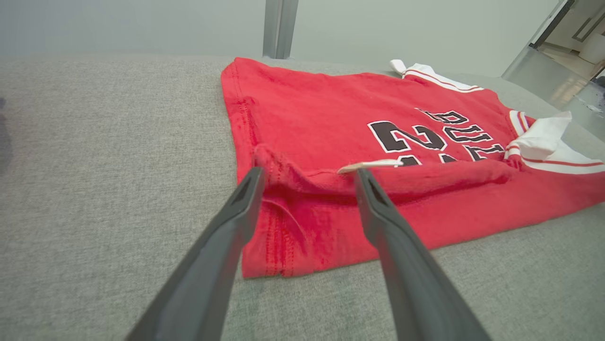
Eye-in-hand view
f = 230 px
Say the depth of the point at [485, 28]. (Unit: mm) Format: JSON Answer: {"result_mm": 751}
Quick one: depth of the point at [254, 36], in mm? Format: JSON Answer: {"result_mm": 573}
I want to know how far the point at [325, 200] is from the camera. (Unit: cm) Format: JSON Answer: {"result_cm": 15.5}
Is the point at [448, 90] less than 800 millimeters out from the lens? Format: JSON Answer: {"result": true}
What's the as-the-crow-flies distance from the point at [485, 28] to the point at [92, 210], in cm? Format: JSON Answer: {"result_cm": 108.5}
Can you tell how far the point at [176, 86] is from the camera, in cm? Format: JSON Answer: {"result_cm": 23.4}
